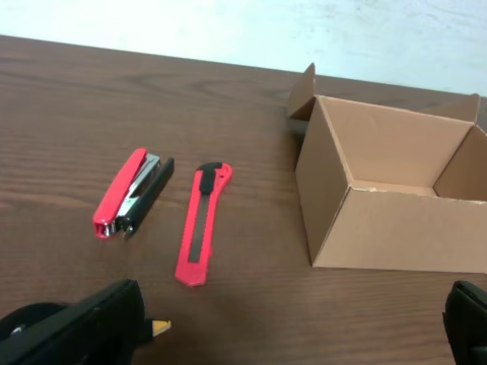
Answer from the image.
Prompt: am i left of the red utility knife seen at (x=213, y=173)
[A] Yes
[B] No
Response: [B]

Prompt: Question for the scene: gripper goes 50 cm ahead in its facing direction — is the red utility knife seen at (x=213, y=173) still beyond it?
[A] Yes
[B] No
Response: [B]

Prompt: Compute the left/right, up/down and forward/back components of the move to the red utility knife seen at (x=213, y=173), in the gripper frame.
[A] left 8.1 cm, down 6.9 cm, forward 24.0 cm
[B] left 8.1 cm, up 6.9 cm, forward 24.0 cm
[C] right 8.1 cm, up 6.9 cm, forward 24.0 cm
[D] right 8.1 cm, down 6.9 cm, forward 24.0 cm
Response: [A]

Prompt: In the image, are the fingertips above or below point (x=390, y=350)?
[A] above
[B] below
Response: [A]

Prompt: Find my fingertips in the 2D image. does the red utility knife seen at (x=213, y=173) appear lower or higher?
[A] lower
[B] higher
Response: [B]

